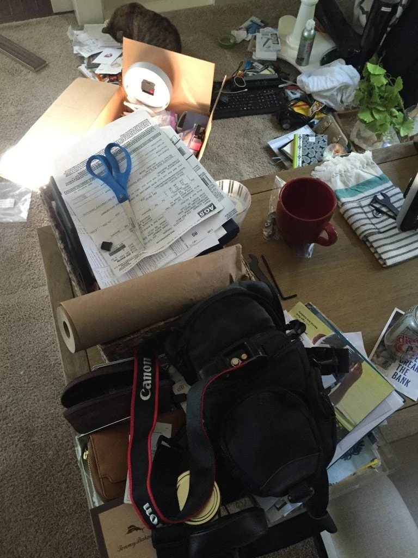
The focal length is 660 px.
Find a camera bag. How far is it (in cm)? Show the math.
Pixel: (237, 408)
Edges: (171, 524), (282, 309)
Span in pixels = sqrt((282 - 171)^2 + (524 - 309)^2) = 242 px
Physical span: about 31.2 cm
Distance from the camera = focal length * physical span / span in pixels = 660 * 31.2 / 242 = 85.1 cm
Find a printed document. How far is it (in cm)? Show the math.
Pixel: (152, 201)
Edges: (56, 162), (215, 242)
Span in pixels = sqrt((215 - 56)^2 + (242 - 162)^2) = 178 px
Physical span: about 29.6 cm
Distance from the camera = focal length * physical span / span in pixels = 660 * 29.6 / 178 = 109.8 cm
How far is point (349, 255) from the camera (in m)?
1.122
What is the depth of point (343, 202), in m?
1.162
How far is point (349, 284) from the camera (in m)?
1.090
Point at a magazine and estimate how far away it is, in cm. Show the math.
Pixel: (374, 414)
Edges: (309, 302), (368, 433)
Span in pixels = sqrt((368 - 309)^2 + (433 - 302)^2) = 144 px
Physical span: about 20.8 cm
Distance from the camera = focal length * physical span / span in pixels = 660 * 20.8 / 144 = 95.3 cm
